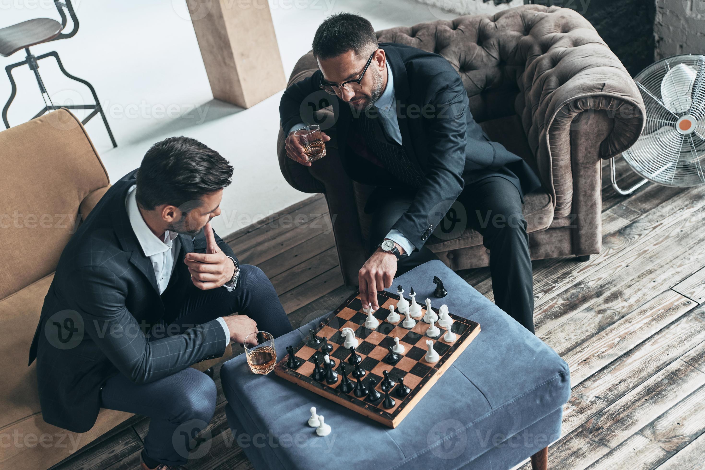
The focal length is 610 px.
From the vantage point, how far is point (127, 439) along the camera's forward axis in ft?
6.88

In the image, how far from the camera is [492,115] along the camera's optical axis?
2648 mm

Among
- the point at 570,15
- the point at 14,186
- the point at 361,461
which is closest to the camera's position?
the point at 361,461

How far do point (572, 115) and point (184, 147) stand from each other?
4.44 ft

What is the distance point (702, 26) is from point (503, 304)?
214 centimetres

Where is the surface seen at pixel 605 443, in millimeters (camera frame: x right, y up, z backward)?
(761, -629, -1826)

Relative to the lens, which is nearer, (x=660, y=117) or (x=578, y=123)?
(x=578, y=123)

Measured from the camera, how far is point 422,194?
1.96 metres

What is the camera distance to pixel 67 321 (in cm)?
169

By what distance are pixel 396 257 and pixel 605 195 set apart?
4.97ft

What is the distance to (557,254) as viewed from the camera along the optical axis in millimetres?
2445

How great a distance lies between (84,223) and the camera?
5.57 feet

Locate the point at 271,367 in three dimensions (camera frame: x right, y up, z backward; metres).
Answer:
(-0.22, -0.37, -1.68)

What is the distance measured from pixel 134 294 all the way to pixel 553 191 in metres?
1.51

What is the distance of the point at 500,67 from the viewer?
2.58 meters

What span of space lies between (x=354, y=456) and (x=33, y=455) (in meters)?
0.99

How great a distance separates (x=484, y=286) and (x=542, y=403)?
100cm

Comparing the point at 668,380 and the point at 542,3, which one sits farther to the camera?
the point at 542,3

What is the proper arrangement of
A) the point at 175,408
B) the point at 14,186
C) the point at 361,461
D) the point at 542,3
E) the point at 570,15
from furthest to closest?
1. the point at 542,3
2. the point at 570,15
3. the point at 14,186
4. the point at 175,408
5. the point at 361,461

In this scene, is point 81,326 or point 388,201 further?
point 388,201

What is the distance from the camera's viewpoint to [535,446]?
164cm

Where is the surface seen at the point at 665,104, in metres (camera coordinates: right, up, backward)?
(1.37, 0.57, -2.66)

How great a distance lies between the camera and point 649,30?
11.3ft
